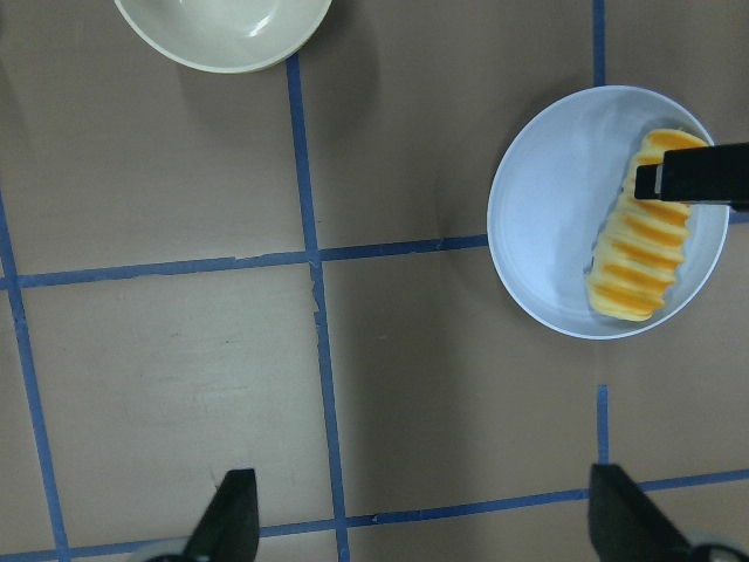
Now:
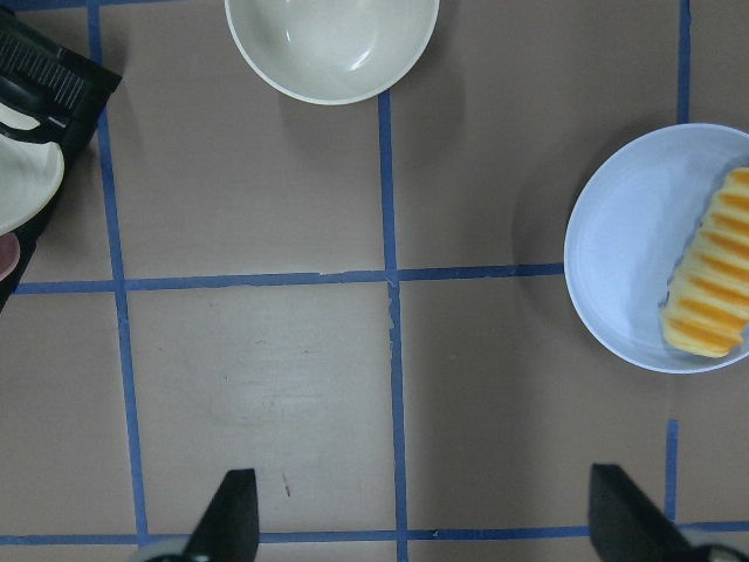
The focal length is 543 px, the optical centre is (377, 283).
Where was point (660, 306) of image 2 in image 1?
[585, 272]
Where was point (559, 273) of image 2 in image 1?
[484, 245]
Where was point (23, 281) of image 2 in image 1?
out of view
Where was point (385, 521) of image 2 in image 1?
[322, 511]
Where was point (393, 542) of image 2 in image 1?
[332, 531]
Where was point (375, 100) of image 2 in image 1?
[282, 68]
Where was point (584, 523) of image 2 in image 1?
[521, 496]
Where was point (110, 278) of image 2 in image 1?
[2, 275]
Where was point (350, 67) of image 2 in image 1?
[252, 32]
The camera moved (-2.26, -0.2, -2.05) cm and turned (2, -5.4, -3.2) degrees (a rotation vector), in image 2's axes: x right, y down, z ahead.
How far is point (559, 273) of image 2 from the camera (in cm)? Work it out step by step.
Same point in image 1: (484, 245)
Lens distortion: small
Corrected for the turn = (484, 245) rotated by (-2, 5.4, 3.2) degrees = (540, 271)
Shift in x = 540 − 559 = -19 px
Pixels from centre = 540 − 377 = 163 px
Depth = (focal length × move right − pixels from centre × move ahead) ÷ shift = (543 × (-2.26) − 163 × (-2.05)) ÷ (-19) = (-1227.18 − (-334.15)) ÷ (-19) = -893.03 ÷ (-19) = 47.0 cm
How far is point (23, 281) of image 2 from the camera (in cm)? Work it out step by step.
Same point in image 1: out of view, so can't triangulate
Depth ≈ 47.8 cm
